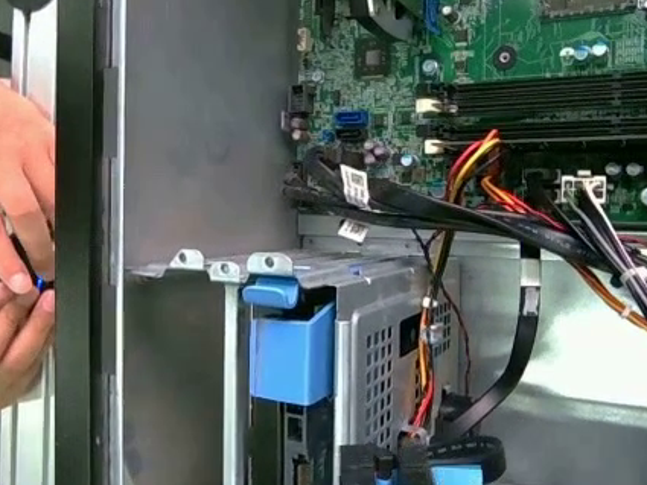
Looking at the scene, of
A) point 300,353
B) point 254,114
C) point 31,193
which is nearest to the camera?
point 300,353

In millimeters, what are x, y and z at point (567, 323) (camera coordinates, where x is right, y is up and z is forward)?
(122, -41, 300)

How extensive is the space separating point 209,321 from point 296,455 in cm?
10.9

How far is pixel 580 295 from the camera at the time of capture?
11.68 inches

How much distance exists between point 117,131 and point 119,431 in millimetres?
105

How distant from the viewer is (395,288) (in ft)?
0.788

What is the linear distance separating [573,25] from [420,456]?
22.3 centimetres

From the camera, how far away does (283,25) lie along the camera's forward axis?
1.104 ft

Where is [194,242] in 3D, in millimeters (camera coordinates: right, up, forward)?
(-59, 0, 280)

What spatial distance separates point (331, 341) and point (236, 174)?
134 millimetres

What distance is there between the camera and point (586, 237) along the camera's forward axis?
0.750 feet

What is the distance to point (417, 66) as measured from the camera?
0.313 meters

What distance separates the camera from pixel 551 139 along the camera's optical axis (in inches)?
10.68

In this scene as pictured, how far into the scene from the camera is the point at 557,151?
276mm

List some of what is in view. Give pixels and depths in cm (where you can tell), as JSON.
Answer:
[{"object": "flat black cable", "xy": [522, 335]}, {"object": "blue plug", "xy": [458, 478], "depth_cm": 15.5}]

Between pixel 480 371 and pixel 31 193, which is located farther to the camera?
pixel 31 193

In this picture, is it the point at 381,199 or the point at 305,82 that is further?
the point at 305,82

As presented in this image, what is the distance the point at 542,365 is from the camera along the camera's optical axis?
307mm
